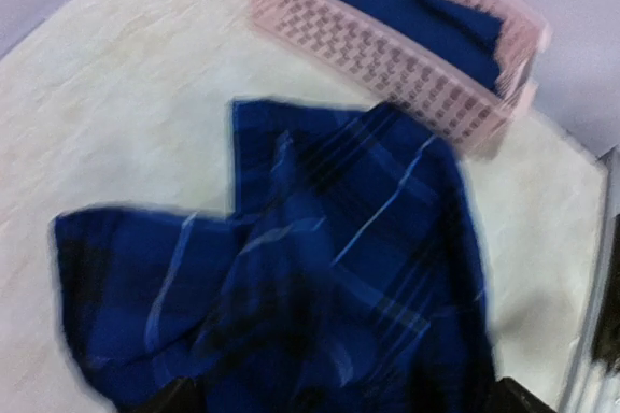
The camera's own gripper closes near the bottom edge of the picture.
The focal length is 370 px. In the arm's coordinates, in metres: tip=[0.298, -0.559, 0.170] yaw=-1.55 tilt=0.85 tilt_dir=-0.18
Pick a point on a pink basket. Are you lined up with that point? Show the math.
Pink basket: at (377, 55)
Going straight down, the gripper lands at: (290, 375)
Error right in the image ≈ 0.053 m
Error up in the image ≈ 0.255 m
Image right, in the arm's axes = (cos(yaw), sin(yaw)) = (cos(-1.55), sin(-1.55)) = (0.021, -1.000)
Image up, in the arm's axes = (-sin(yaw), cos(yaw)) = (1.000, 0.021)
Move = error right · image right + error up · image up = 0.053 · (0.021, -1.000) + 0.255 · (1.000, 0.021) = (0.256, -0.048) m
Goal = tip + move = (0.298, -0.559) + (0.256, -0.048) = (0.554, -0.607) m
Distance to move = √(0.256² + (-0.048)²) = 0.260 m
Lined up (within 0.02 m)? 0.260 ≥ 0.02, so no
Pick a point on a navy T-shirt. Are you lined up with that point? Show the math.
Navy T-shirt: at (416, 0)
Going straight down, the gripper lands at: (290, 375)
Error right in the image ≈ 0.122 m
Error up in the image ≈ 0.410 m
Image right, in the arm's axes = (cos(yaw), sin(yaw)) = (cos(-1.55), sin(-1.55)) = (0.021, -1.000)
Image up, in the arm's axes = (-sin(yaw), cos(yaw)) = (1.000, 0.021)
Move = error right · image right + error up · image up = 0.122 · (0.021, -1.000) + 0.410 · (1.000, 0.021) = (0.413, -0.113) m
Goal = tip + move = (0.298, -0.559) + (0.413, -0.113) = (0.711, -0.672) m
Distance to move = √(0.413² + (-0.113)²) = 0.428 m
Lined up (within 0.02 m)? 0.428 ≥ 0.02, so no
